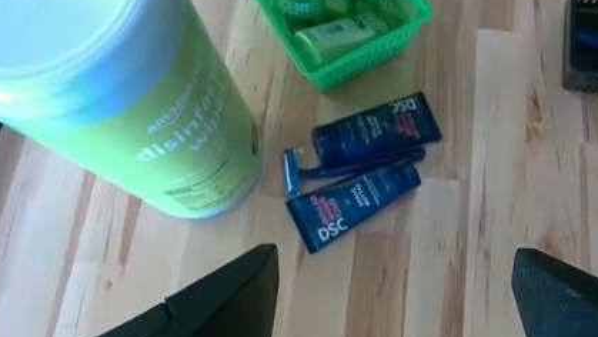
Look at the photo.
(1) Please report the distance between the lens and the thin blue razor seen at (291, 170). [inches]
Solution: About 14.8 inches
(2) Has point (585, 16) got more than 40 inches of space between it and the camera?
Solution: No
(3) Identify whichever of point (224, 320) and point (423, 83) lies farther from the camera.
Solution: Point (423, 83)
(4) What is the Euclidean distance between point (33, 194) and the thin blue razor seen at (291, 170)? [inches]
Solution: About 8.7 inches
